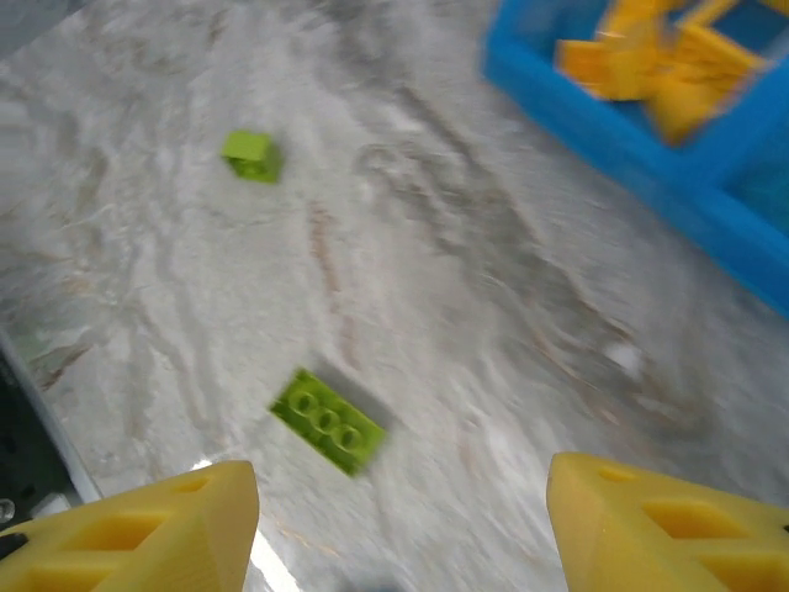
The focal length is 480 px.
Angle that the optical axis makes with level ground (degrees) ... 71
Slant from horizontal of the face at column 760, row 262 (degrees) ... 88
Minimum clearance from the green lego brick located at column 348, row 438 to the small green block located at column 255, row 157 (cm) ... 14
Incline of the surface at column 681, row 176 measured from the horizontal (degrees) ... 63
